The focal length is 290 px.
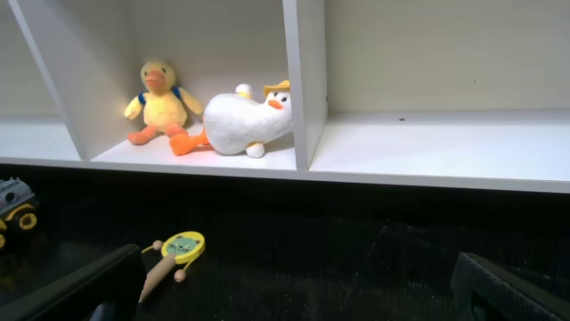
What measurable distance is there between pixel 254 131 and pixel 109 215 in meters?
0.268

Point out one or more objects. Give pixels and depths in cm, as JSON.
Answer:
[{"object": "rattle drum", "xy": [182, 247], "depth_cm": 34.0}]

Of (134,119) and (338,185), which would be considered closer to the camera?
(338,185)

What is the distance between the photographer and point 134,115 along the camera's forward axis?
0.462m

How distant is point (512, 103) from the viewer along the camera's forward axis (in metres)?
0.421

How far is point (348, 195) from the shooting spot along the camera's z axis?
16.69 inches

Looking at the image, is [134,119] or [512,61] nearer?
[512,61]

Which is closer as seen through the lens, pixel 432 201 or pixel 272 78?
pixel 432 201

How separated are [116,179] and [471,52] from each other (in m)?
0.616

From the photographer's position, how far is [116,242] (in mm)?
377

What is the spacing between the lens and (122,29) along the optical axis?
45.4cm

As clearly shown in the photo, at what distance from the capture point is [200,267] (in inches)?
12.81

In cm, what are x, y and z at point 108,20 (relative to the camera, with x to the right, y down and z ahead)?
(-25.9, -21.0, 42.8)

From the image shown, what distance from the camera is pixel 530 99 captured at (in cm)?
41.3

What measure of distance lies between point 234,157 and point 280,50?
18.7 centimetres

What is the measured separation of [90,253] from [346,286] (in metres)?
0.316

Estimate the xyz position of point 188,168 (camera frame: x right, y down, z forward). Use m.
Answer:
(-0.118, 0.007, 0.362)

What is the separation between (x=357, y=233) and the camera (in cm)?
35.2
